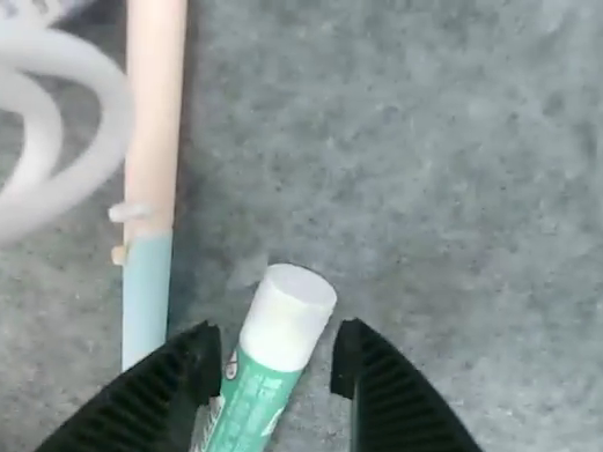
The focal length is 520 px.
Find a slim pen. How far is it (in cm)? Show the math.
Position in the image: (151, 173)
Edge pixels: (126, 183), (175, 186)
Size in pixels = √((175 − 126)² + (186 − 183)²) = 49 px
Real size ≈ 1.2 cm
Distance from the camera = focal length × real size ÷ size in pixels = 520 × 1.2 ÷ 49 = 12.7 cm
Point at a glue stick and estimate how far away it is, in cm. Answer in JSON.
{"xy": [258, 393], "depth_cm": 14.2}
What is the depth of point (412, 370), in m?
0.11
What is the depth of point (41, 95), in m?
0.12
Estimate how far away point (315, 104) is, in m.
0.12
